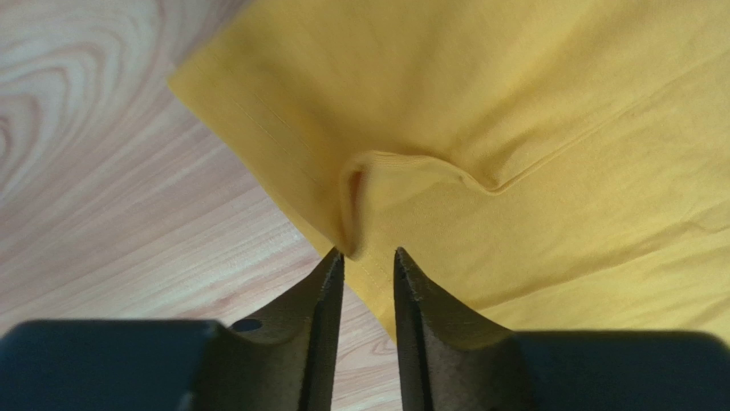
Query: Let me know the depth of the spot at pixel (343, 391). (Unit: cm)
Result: about 25.3 centimeters
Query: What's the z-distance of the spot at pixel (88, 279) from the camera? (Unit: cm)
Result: about 19.4 centimeters
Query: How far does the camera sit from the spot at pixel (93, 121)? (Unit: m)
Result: about 0.151 meters
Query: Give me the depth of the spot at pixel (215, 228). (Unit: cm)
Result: about 18.0 centimeters
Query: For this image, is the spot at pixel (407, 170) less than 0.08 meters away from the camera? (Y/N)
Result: N
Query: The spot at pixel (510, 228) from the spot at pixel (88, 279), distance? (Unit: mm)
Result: about 221 millimeters
